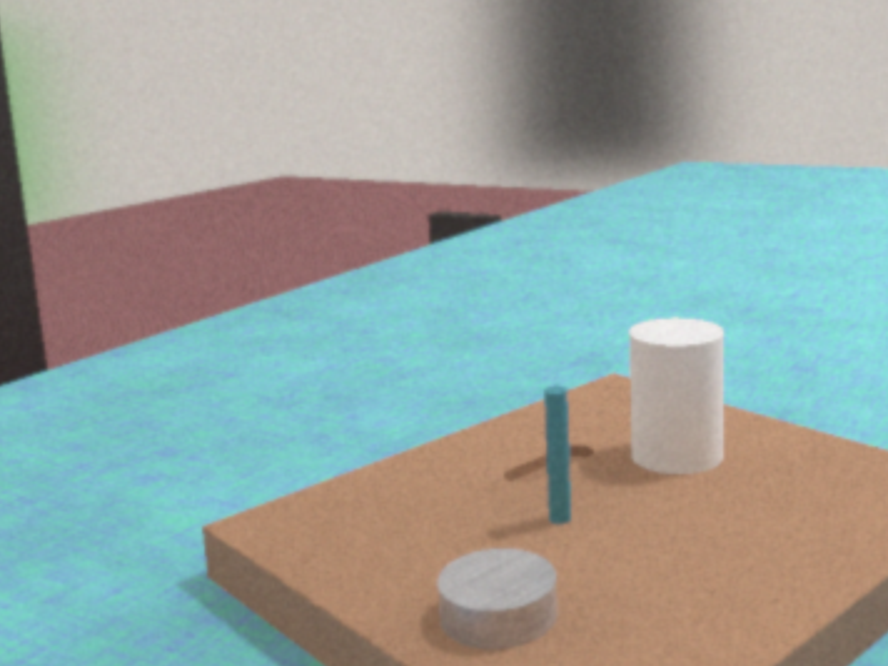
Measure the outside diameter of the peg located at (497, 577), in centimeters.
3
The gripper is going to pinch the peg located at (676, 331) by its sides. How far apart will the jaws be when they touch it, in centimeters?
3
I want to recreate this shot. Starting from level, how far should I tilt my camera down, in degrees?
16
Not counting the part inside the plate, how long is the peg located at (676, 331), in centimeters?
5
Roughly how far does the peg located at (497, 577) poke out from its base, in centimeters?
1
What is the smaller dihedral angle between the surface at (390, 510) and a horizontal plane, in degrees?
0
